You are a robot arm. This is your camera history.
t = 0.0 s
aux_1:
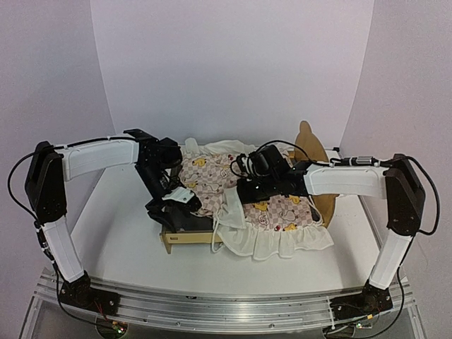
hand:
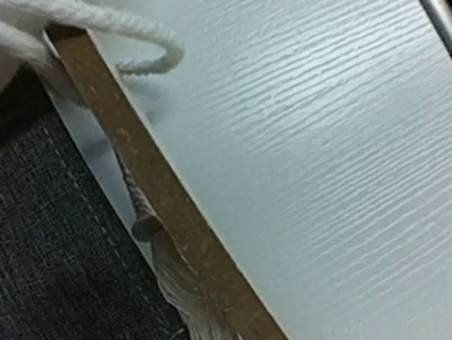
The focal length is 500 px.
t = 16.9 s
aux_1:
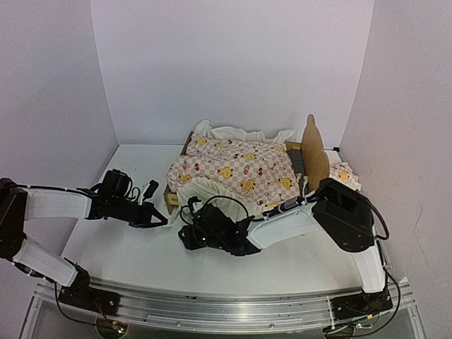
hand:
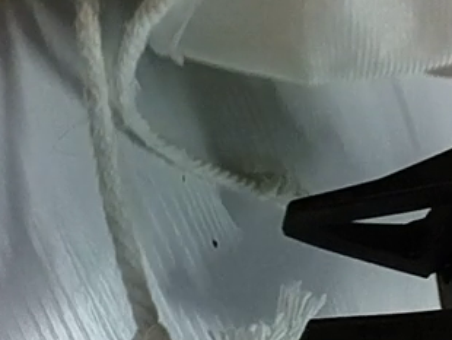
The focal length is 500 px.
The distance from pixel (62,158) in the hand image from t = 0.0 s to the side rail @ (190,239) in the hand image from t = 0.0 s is 4.2 inches.
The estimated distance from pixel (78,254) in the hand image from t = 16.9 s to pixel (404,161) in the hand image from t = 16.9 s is 7.7 inches.
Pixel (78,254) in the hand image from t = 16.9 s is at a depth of 6.2 inches.
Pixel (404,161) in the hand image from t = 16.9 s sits 10.8 inches from the camera.
